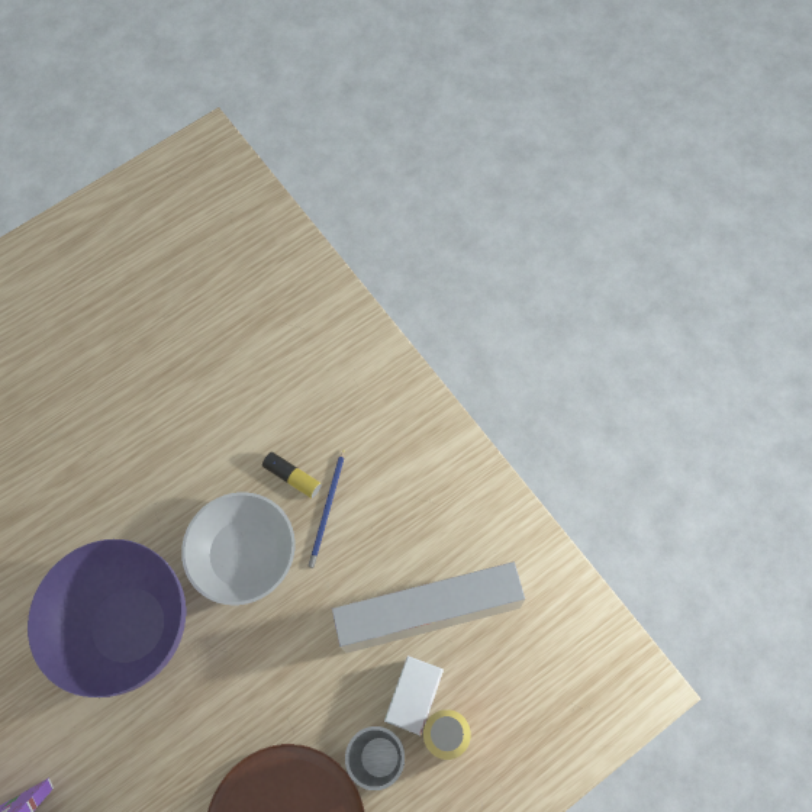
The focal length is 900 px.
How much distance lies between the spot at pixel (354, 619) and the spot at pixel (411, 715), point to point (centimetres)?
11
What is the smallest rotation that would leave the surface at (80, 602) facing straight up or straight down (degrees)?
46
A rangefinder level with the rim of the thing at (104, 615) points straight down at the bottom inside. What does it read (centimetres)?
7
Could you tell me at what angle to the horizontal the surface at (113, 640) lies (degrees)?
0
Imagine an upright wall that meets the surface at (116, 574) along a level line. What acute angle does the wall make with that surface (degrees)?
45
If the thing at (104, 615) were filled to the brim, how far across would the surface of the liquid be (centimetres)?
16
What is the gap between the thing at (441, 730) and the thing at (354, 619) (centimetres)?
8
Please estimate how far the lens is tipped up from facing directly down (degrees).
21
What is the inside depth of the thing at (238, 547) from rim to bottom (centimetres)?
3
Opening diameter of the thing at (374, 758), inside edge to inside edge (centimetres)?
5
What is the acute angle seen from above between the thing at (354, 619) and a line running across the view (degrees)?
14
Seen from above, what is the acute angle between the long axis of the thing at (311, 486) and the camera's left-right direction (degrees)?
33
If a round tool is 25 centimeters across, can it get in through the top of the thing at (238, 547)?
No.
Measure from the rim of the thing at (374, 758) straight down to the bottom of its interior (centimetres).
7
